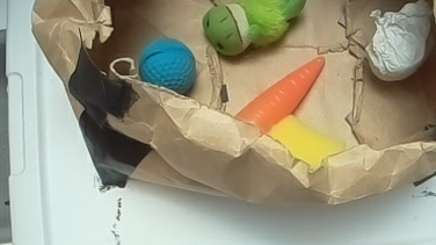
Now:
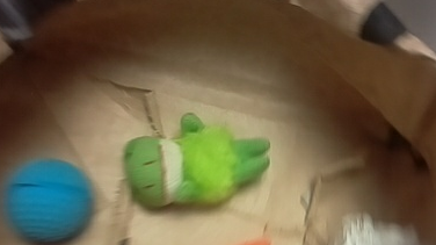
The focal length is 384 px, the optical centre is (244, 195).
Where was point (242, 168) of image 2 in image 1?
[288, 6]
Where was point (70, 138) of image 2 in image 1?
[162, 31]
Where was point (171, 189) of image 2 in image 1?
[243, 34]
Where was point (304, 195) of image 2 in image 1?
[340, 20]
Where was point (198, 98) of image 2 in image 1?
out of view
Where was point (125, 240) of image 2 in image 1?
[224, 86]
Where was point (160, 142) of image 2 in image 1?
[226, 5]
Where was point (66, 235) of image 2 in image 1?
[186, 84]
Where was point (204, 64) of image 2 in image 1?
out of view
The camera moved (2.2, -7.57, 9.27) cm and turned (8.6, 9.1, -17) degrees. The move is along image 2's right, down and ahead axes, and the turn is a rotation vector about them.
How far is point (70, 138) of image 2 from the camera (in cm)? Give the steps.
Match in image 1: (162, 31)
Lens distortion: small
Corrected for the turn = (162, 31) rotated by (-8.6, -9.1, 17) degrees = (146, 65)
Shift in x = 146 - 70 = 76 px
Pixels from centre = 146 - 244 = -98 px
Depth = (focal length * move right - pixels from centre * move ahead) / shift = (384 * 2.2 - (-98) * 9.27) / 76 = (844.8 - (-908.46)) / 76 = 1753.26 / 76 = 23.1 cm
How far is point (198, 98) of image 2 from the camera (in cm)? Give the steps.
Match in image 1: out of view, so can't triangulate
Estimated depth ~ 24.3 cm
